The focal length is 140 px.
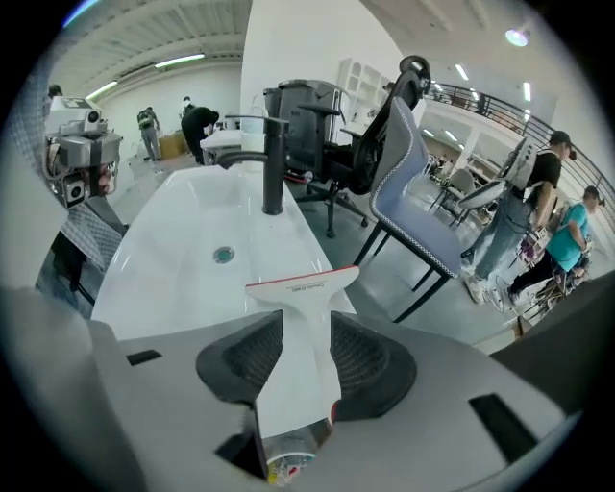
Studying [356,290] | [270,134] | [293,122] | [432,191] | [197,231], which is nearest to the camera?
[270,134]

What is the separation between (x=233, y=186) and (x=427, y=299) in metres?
0.821

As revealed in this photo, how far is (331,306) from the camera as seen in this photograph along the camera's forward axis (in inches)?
7.19

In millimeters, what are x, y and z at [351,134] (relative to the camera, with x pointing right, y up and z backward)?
(354, 884, -992)

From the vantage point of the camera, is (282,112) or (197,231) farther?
(282,112)

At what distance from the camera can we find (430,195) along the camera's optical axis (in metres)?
2.314

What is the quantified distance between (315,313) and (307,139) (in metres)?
1.496

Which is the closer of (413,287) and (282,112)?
(413,287)

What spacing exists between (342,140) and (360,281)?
159.8 cm

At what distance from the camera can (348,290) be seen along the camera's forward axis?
739 mm

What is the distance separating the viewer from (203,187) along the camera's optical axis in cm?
41.2

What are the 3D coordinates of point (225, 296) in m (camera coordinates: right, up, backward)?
(-0.178, -0.116, -0.280)

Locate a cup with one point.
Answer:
(286, 464)

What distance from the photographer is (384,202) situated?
494 millimetres

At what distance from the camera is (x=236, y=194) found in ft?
1.523

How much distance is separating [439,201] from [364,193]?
8.820 ft

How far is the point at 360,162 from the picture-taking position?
2.214 feet

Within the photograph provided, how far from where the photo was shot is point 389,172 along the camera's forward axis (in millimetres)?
379
